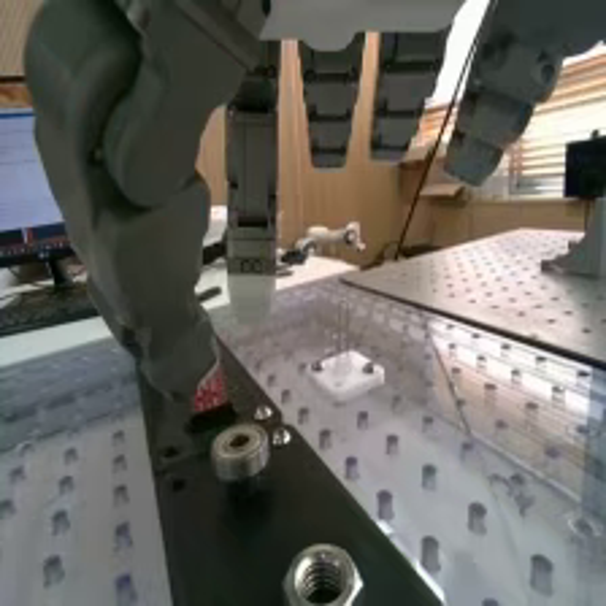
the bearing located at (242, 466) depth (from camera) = 0.143 metres
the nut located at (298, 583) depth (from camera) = 0.094 metres
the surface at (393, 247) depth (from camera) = 3.305 metres
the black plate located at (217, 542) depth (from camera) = 0.131 metres
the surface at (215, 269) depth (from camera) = 1.008 metres
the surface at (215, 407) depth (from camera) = 0.202 metres
